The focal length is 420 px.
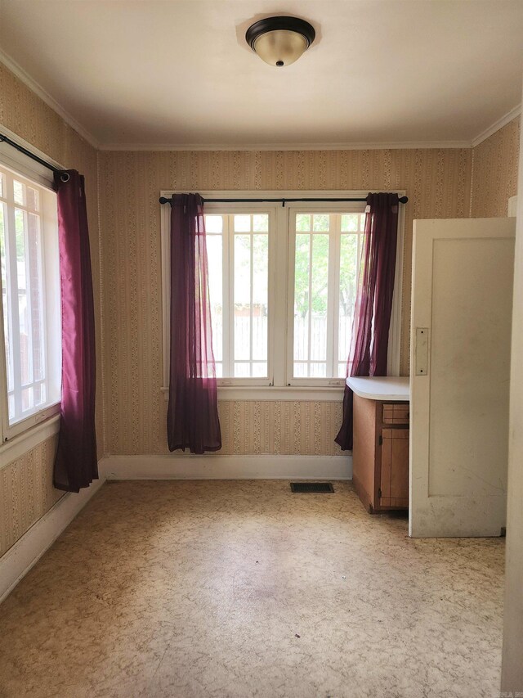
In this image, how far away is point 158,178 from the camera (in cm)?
337

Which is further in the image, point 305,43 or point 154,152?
point 154,152

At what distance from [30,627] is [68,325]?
158 cm

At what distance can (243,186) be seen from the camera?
3371mm

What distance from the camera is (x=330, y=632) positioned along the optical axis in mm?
1867

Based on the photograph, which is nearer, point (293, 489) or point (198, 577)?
point (198, 577)

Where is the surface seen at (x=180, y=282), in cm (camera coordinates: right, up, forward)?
(-63, 51, 328)

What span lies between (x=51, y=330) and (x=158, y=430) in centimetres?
126

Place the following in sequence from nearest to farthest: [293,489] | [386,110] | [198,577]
1. [198,577]
2. [386,110]
3. [293,489]

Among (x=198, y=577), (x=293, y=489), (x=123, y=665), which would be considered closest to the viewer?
(x=123, y=665)

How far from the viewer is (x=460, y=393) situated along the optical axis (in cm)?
263

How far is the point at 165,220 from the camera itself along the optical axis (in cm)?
338

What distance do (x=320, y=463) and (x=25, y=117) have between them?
10.2 ft

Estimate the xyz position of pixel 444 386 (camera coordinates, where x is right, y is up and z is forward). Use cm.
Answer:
(113, -23, 262)

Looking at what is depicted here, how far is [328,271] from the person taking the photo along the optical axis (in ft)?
11.2

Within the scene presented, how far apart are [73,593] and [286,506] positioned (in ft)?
4.79

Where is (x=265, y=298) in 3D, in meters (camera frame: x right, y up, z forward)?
(0.04, 0.41, 3.45)

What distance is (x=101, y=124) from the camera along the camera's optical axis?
2.96m

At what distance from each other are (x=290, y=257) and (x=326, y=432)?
57.8 inches

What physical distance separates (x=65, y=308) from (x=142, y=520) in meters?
1.48

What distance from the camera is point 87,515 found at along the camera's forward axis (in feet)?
9.64

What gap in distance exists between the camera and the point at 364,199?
10.8 feet
